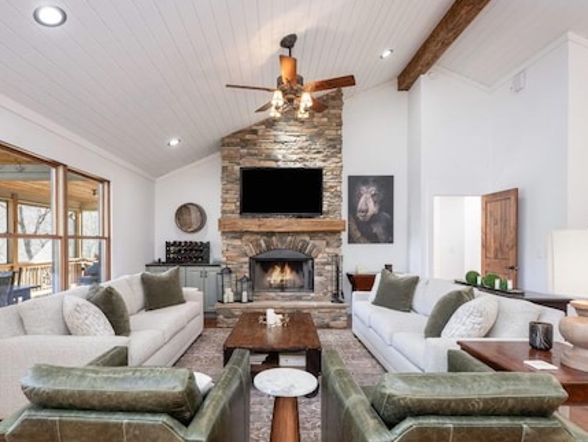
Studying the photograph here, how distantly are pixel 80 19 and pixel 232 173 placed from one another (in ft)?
11.5

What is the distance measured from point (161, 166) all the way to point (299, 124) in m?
2.30

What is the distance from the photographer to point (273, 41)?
11.9ft

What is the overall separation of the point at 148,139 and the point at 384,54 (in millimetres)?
3252

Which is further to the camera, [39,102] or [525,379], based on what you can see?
[39,102]

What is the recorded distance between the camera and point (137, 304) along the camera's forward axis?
3.88 meters

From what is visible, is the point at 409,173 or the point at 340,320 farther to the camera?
the point at 409,173

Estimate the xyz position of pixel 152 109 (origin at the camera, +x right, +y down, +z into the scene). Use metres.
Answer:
(-1.51, -1.18, 3.95)

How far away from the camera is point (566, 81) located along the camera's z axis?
14.5ft

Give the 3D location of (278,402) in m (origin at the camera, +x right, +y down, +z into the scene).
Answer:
(-0.07, 0.83, 1.65)

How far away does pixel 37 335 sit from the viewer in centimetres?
242

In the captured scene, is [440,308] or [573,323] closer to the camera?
[573,323]

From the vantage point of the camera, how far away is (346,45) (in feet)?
14.5

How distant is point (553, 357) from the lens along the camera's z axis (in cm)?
198

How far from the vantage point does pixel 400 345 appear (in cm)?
293

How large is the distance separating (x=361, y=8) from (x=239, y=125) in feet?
8.01

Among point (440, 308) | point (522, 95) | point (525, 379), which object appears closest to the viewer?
point (525, 379)

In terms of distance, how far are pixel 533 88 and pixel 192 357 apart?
527 cm

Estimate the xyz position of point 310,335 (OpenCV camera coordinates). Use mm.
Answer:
(134, 983, 3121)

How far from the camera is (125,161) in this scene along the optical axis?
5121 mm

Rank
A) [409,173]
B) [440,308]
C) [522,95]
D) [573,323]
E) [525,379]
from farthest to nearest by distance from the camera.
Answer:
[409,173]
[522,95]
[440,308]
[573,323]
[525,379]

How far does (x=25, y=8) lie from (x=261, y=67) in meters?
2.31

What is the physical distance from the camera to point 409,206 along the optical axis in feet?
20.5
